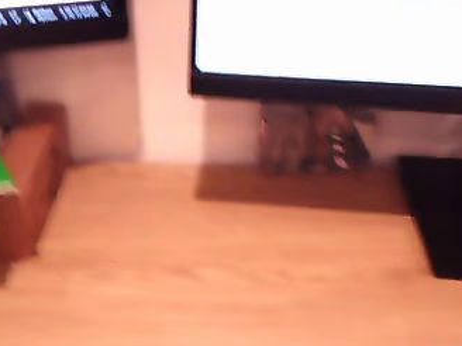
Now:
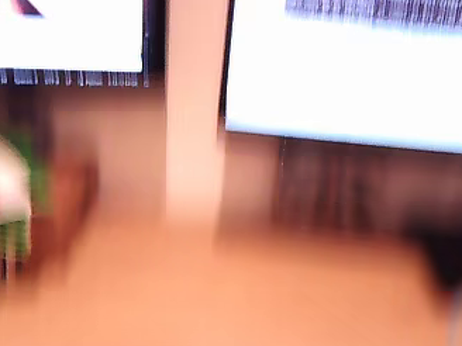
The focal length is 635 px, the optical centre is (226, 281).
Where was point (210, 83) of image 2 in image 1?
[182, 22]
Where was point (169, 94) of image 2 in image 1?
[137, 38]
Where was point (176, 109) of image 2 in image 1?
[146, 56]
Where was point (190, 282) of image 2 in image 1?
[166, 260]
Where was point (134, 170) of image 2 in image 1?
[105, 120]
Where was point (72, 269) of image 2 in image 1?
[41, 250]
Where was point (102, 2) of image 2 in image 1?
out of view
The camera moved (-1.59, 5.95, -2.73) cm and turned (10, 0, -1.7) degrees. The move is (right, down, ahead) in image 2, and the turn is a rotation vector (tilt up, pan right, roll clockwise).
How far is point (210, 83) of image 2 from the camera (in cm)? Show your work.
Match in image 1: (182, 22)
Lens distortion: small
Corrected for the turn = (182, 22) rotated by (-10, 0, 1.7) degrees = (190, 143)
Shift in y = 143 − 83 = 60 px
Pixels from centre = 143 − 281 = -138 px
Depth = (focal length × move down − pixels from centre × move ahead) / shift = (635 × 5.95 − (-138) × (-2.73)) / 60 = (3778.25 − 376.74) / 60 = 3401.51 / 60 = 56.7 cm
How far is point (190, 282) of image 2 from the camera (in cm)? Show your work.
Match in image 1: (166, 260)
Lens distortion: small
Corrected for the turn = (166, 260) rotated by (-10, 0, 1.7) degrees = (164, 370)
Shift in y = 370 − 282 = 88 px
Pixels from centre = 370 − 281 = 89 px
Depth = (focal length × move down − pixels from centre × move ahead) / shift = (635 × 5.95 − 89 × (-2.73)) / 88 = (3778.25 − (-242.97)) / 88 = 4021.22 / 88 = 45.7 cm
